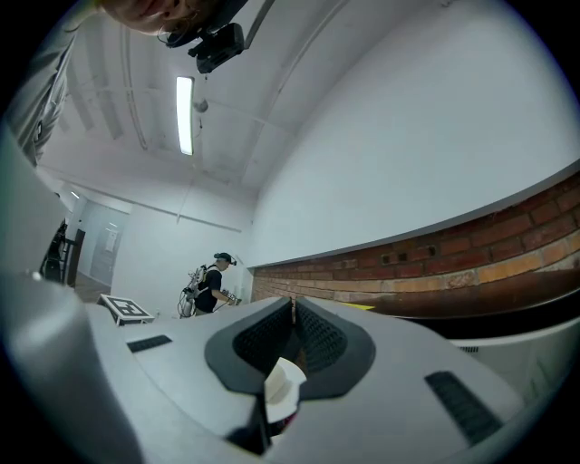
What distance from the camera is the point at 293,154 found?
1508 millimetres

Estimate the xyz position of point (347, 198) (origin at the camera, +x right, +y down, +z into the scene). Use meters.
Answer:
(0.261, -0.155, 0.620)

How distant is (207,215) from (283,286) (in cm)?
212.8

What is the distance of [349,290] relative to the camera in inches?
25.38

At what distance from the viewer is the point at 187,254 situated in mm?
2116

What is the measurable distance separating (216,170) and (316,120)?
235.2cm

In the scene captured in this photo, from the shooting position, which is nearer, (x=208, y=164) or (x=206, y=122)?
(x=206, y=122)

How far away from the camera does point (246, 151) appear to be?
2.121 meters

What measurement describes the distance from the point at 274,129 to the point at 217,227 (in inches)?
78.60

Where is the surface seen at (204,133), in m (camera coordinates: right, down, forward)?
(-1.436, -1.588, 1.715)

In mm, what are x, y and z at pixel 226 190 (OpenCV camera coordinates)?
(-1435, -874, 2713)

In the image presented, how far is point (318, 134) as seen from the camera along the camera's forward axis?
1040 mm

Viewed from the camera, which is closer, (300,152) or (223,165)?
(300,152)

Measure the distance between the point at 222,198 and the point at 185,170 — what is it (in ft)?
3.461

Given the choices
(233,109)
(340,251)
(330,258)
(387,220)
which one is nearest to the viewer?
(387,220)

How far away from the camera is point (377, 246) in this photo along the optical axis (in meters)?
0.567

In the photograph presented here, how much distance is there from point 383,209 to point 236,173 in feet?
9.560

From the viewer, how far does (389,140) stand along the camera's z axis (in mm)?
443

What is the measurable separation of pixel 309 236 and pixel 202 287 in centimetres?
168.0

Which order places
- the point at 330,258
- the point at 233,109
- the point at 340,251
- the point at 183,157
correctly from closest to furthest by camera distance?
the point at 340,251 < the point at 330,258 < the point at 233,109 < the point at 183,157

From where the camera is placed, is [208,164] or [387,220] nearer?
[387,220]

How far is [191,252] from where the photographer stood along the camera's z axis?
2163mm

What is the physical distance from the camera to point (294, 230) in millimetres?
1043
